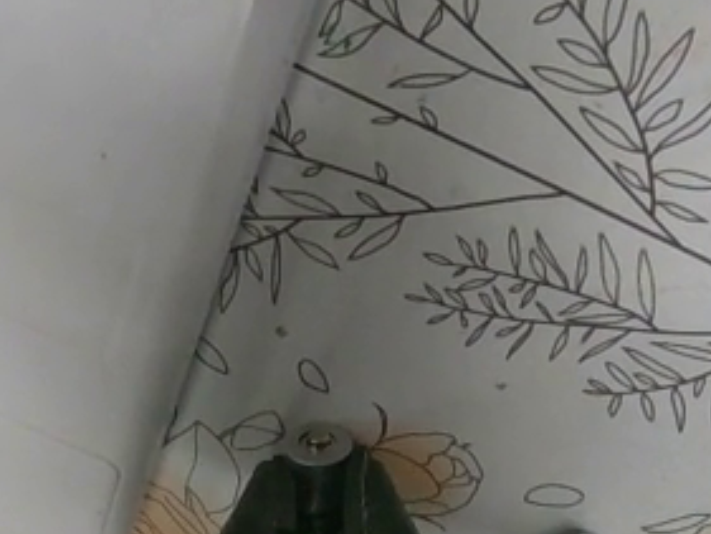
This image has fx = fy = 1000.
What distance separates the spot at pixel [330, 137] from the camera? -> approx. 12.5 centimetres
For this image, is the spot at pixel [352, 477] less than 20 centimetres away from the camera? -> yes
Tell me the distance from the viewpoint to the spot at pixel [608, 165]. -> approx. 12.1 centimetres
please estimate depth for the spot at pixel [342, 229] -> approx. 13.1 centimetres
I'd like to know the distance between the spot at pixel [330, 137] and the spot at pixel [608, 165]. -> approx. 3.4 centimetres
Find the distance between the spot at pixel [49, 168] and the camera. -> approx. 11.3 centimetres
